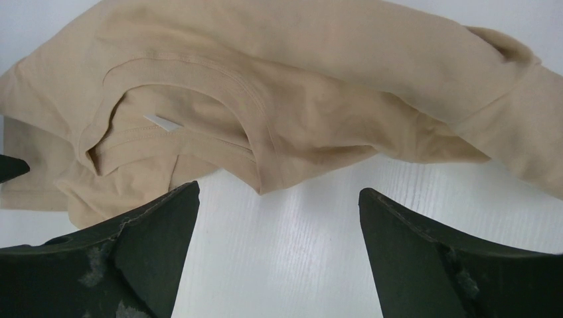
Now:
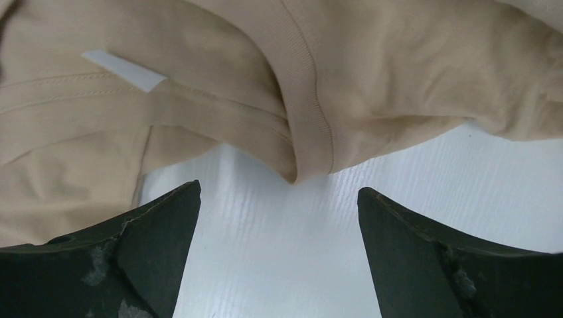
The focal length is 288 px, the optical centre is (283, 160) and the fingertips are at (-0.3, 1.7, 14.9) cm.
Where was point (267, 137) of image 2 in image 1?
[244, 163]
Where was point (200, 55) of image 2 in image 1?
[201, 116]
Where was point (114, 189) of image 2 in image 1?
[156, 192]
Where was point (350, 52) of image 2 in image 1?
[289, 111]
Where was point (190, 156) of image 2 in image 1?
[199, 174]
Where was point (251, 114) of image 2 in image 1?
[232, 148]
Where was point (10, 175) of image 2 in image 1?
[107, 181]
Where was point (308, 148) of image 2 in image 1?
[267, 170]
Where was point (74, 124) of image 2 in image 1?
[139, 152]
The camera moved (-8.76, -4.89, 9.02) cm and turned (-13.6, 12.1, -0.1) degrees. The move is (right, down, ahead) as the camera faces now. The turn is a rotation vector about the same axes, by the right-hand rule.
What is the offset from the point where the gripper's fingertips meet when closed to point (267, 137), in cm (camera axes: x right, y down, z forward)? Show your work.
Same point in image 1: (244, 163)
Lens distortion: small
Corrected for the turn = (244, 163) rotated by (13.6, -12.1, 0.1) degrees = (177, 91)
Shift in x = 177 − 267 = -90 px
Pixels from centre = 177 − 283 = -106 px
Depth = (focal length × move right − pixels from centre × move ahead) / shift = (288 × (-8.76) − (-106) × 9.02) / (-90) = (-2522.88 − (-956.12)) / (-90) = -1566.76 / (-90) = 17.4 cm
Right of the camera = (x − centre x) × depth / focal length = (267 − 283) × 17.4 / 288 = -1.0 cm
Down from the camera = (y − centre y) × depth / focal length = (137 − 160) × 17.4 / 288 = -1.4 cm
Offset = (right, down, depth) − fingertips = (-1.0, -1.4, 17.4) − (-0.3, 1.7, 14.9) = (-0.7, -3.1, 2.5) cm
Would the fingertips close on that exact spot? no
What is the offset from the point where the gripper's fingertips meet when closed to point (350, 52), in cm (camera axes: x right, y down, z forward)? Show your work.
Same point in image 1: (289, 111)
Lens distortion: small
Corrected for the turn = (289, 111) rotated by (13.6, -12.1, 0.1) degrees = (226, 34)
Shift in x = 226 − 350 = -124 px
Pixels from centre = 226 − 283 = -57 px
Depth = (focal length × move right − pixels from centre × move ahead) / shift = (288 × (-8.76) − (-57) × 9.02) / (-124) = (-2522.88 − (-514.14)) / (-124) = -2008.74 / (-124) = 16.2 cm
Right of the camera = (x − centre x) × depth / focal length = (350 − 283) × 16.2 / 288 = 3.8 cm
Down from the camera = (y − centre y) × depth / focal length = (52 − 160) × 16.2 / 288 = -6.1 cm
Offset = (right, down, depth) − fingertips = (3.8, -6.1, 16.2) − (-0.3, 1.7, 14.9) = (4.1, -7.8, 1.3) cm
Would the fingertips close on that exact spot? no
